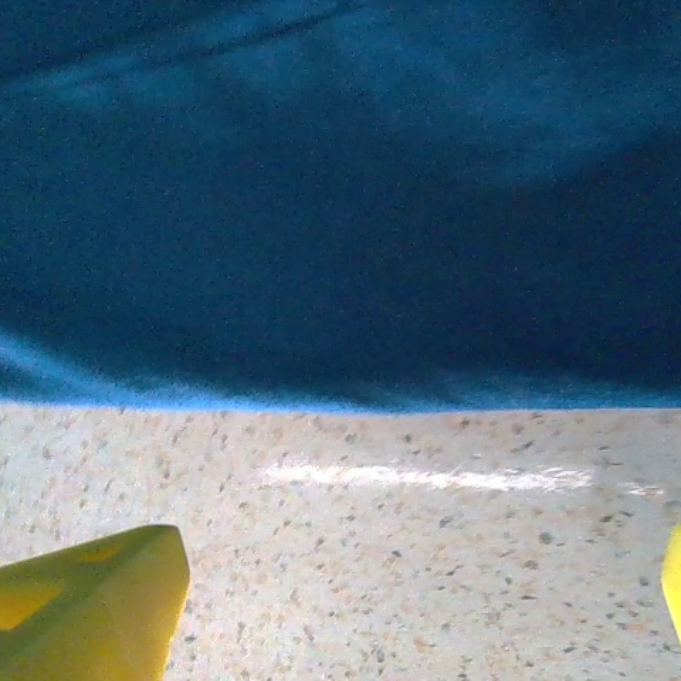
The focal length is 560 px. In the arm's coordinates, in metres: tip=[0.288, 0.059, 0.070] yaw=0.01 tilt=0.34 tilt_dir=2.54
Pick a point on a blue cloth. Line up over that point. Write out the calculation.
Blue cloth: at (379, 205)
Going straight down, the gripper lands at: (484, 417)
Error right in the picture ~ -0.025 m
Error up in the picture ~ 0.055 m
Picture right, in the arm's axes = (cos(yaw), sin(yaw)) = (cos(0.01), sin(0.01)) = (1.000, 0.010)
Picture up, in the arm's axes = (-sin(yaw), cos(yaw)) = (-0.010, 1.000)
Move = error right * picture right + error up * picture up = -0.025 * (1.000, 0.010) + 0.055 * (-0.010, 1.000) = (-0.026, 0.055) m
New position = tip + move = (0.288, 0.059) + (-0.026, 0.055) = (0.262, 0.114) m
Distance to move = sqrt((-0.026)**2 + 0.055**2) = 0.061 m
Lined up already (within 0.02 m)? 0.061 >= 0.02, so no
